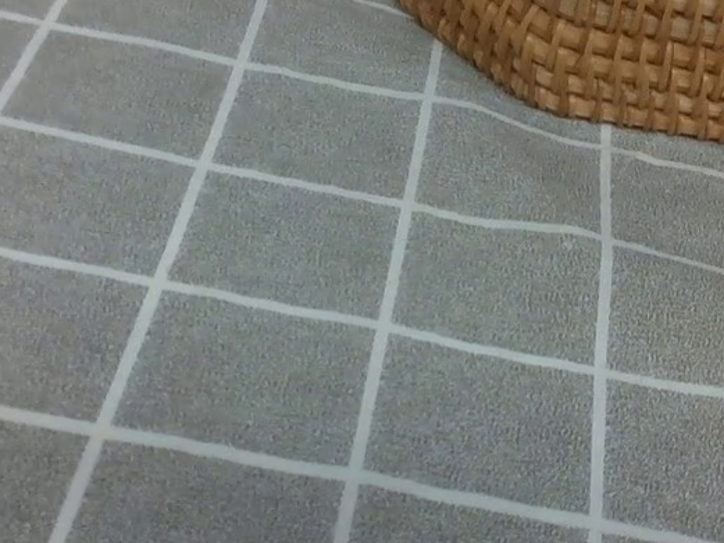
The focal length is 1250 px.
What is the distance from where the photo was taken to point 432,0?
1.121 feet

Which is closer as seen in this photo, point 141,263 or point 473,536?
point 473,536

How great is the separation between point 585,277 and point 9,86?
5.65 inches

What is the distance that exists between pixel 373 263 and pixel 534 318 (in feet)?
0.125

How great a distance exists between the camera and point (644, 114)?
327mm

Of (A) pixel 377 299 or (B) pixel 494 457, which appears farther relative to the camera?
(A) pixel 377 299

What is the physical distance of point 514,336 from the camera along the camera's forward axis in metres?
0.271

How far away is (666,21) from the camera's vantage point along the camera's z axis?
1.006 feet

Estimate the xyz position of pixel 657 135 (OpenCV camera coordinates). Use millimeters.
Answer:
(79, -37, 331)

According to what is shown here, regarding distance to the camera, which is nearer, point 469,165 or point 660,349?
point 660,349

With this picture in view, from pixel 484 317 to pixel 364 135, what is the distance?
6.4 centimetres

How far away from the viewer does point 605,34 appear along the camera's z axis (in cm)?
31.3

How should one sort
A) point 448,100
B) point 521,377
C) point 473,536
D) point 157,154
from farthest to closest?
1. point 448,100
2. point 157,154
3. point 521,377
4. point 473,536

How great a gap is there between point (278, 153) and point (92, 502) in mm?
106

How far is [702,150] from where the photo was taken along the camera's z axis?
32.9cm

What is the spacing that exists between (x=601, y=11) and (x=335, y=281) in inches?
3.88

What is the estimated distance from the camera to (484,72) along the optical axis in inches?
13.33

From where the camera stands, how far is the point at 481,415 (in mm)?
255

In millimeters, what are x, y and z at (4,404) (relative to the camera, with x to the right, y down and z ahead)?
(-67, 25, 242)

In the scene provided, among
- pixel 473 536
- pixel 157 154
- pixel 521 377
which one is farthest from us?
pixel 157 154

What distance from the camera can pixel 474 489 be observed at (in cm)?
24.1

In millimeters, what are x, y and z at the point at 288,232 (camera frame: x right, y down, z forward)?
(-16, -9, 285)

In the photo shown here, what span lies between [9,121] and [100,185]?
29 mm
